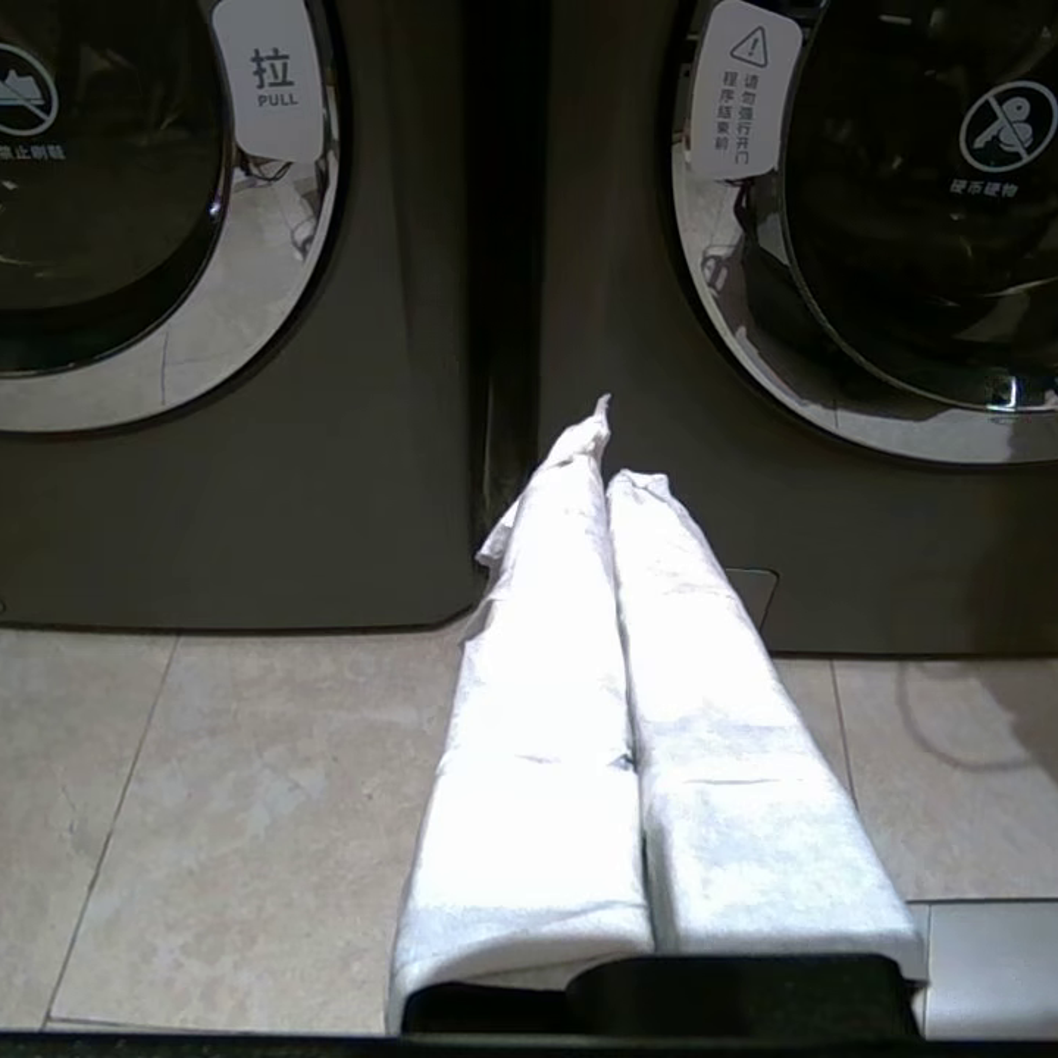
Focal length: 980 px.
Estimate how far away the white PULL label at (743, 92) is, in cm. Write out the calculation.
Real span ≈ 5.4 cm
Endpoints: (693, 83), (785, 101)
Apparent span = √((785 − 693)² + (101 − 83)²) = 94 px
Depth = focal length × real span / apparent span = 980 × 5.4 / 94 = 56.3 cm
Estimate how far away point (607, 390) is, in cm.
73.5
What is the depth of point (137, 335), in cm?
69.9
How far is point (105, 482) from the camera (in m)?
0.820
